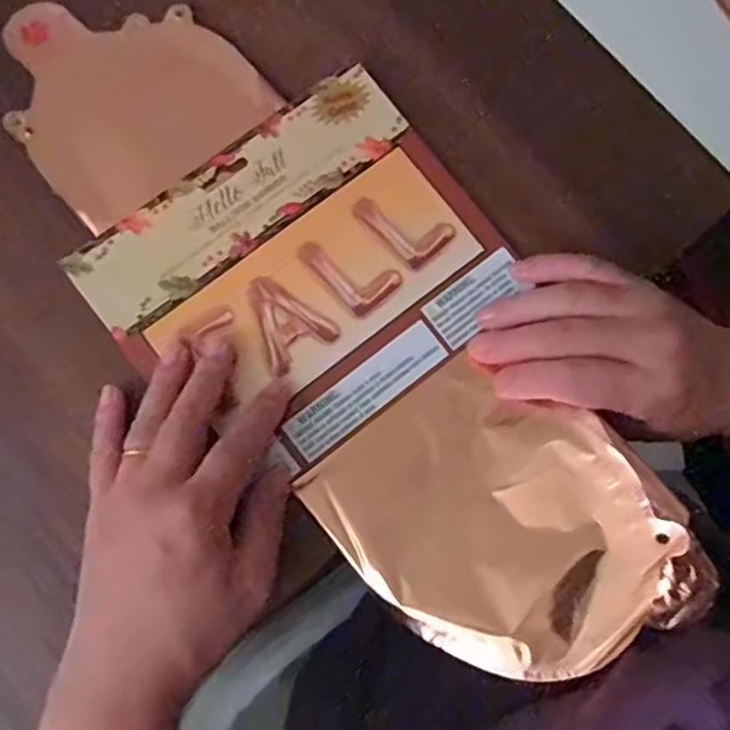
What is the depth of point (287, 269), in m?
0.336
